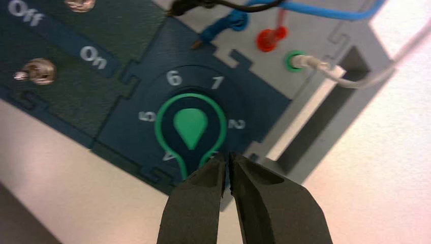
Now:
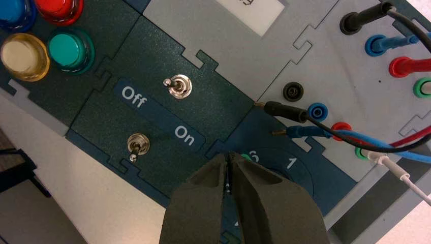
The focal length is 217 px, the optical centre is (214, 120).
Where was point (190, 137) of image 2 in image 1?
[99, 59]
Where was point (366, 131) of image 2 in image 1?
[294, 40]
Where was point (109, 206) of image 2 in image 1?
[52, 170]
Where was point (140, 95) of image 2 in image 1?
[35, 11]
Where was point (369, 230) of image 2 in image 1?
[308, 154]
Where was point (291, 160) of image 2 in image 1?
[216, 79]
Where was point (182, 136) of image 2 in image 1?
[90, 59]
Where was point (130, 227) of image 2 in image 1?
[79, 191]
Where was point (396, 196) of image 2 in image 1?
[333, 114]
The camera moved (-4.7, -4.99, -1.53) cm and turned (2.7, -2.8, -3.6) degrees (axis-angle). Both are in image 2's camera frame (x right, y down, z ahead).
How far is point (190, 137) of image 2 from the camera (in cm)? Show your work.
Match in image 1: (99, 59)
Lens distortion: small
With the camera's turn undone = (99, 59) rotated by (-2.7, 2.8, 3.6) degrees = (117, 65)
Parallax in x = 117 − 190 = -73 px
Pixels from centre = 117 − 214 = -97 px
Depth = (focal length × move right − pixels from centre × move ahead) ÷ parallax = (217 × (-4.7) − (-97) × (-1.53)) ÷ (-73) = (-1019.9 − 148.41) ÷ (-73) = -1168.31 ÷ (-73) = 16.0 cm
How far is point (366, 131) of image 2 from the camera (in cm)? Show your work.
Match in image 1: (294, 40)
Lens distortion: small
With the camera's turn undone = (294, 40) rotated by (-2.7, 2.8, 3.6) degrees = (310, 55)
Parallax in y = 55 − 131 = -76 px
Pixels from centre = 55 − 120 = -65 px
Depth = (focal length × move down − pixels from centre × move ahead) ÷ parallax = (217 × (-4.99) − (-65) × (-1.53)) ÷ (-76) = (-1082.83 − 99.45) ÷ (-76) = -1182.28 ÷ (-76) = 15.6 cm
